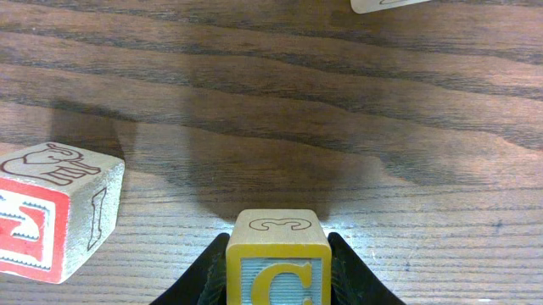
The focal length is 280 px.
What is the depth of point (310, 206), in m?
0.105
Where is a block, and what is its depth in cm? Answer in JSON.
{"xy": [61, 179], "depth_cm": 7.6}
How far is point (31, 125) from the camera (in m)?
0.097
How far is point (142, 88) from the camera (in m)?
0.094
